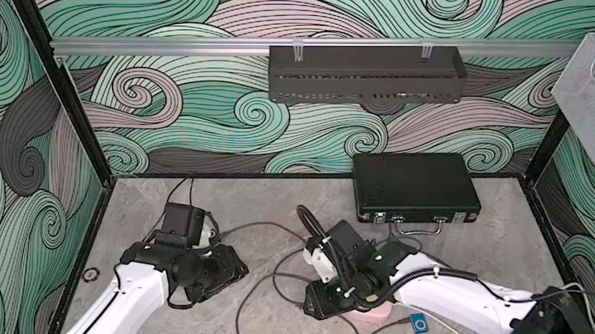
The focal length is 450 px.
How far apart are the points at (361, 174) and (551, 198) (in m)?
0.51
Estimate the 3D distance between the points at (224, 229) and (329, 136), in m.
0.37
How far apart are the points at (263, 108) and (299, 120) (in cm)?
9.5
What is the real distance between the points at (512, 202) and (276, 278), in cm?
66.2
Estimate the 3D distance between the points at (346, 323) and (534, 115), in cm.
72.1
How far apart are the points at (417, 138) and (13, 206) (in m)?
0.96
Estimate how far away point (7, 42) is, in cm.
86.7
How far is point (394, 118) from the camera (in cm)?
114.8
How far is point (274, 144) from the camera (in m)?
1.20
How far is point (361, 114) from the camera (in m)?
1.14
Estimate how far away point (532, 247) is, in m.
1.09
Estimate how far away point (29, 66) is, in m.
0.94
